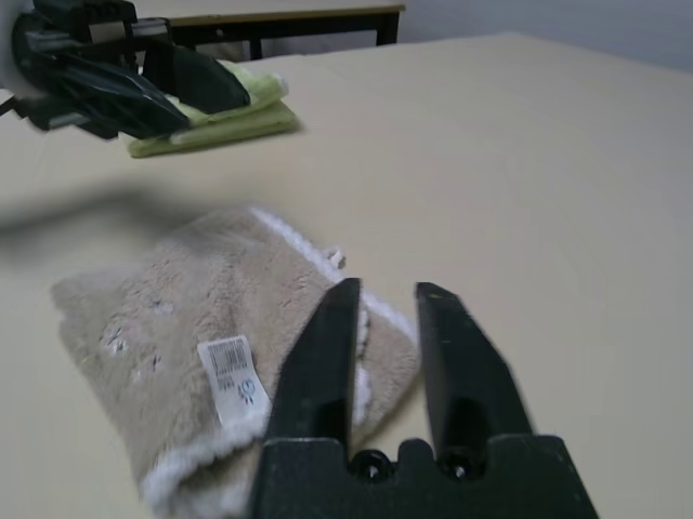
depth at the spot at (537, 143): 47.1 cm.
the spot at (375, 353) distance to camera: 21.3 cm.
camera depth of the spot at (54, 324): 23.7 cm.
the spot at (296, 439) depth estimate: 6.8 cm.
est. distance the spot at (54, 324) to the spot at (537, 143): 47.7 cm.
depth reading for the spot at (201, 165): 39.5 cm.
